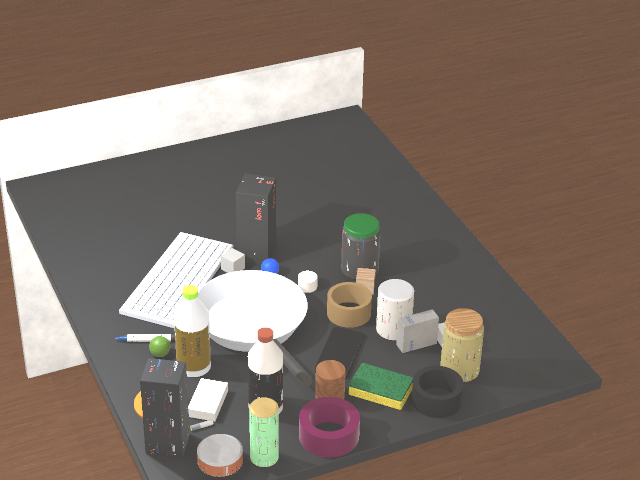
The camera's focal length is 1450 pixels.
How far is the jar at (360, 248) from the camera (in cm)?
314.2
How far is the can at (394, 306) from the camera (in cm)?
302.1
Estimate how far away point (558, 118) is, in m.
4.908
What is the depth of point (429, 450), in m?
3.617
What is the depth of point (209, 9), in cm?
550.6
